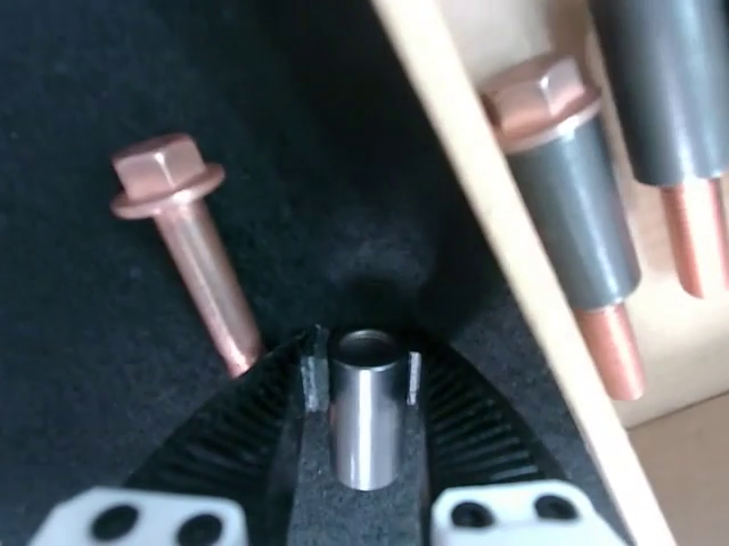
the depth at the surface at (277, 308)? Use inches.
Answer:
The camera is 4.5 in from the surface at (277, 308).
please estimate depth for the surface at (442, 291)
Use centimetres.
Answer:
11.2 cm.
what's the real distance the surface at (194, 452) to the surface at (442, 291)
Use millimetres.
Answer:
58 mm or so.
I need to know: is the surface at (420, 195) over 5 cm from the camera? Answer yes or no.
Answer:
yes
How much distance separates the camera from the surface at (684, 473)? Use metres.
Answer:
It's 0.116 m away.
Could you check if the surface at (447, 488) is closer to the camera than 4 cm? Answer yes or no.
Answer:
no
